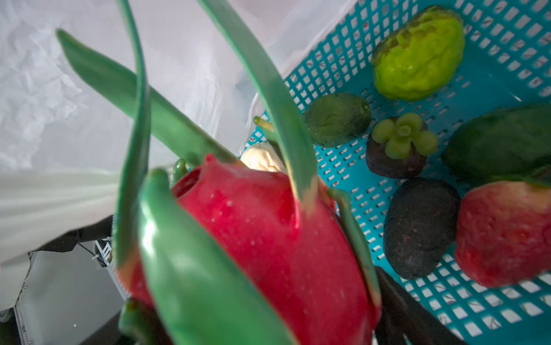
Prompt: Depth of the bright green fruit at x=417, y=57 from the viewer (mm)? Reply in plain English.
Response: Relative to the camera, the bright green fruit at x=417, y=57 sits at a depth of 169 millimeters.

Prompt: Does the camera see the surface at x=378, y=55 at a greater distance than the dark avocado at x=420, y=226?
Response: yes

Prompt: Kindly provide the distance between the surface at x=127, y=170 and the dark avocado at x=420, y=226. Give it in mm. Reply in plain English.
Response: distance from the surface at x=127, y=170 to the dark avocado at x=420, y=226 is roughly 208 millimeters

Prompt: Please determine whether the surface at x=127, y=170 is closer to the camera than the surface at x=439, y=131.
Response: yes

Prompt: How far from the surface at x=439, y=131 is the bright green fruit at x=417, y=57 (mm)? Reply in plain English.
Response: The 3D distance between the bright green fruit at x=417, y=57 and the surface at x=439, y=131 comes to 84 millimeters.

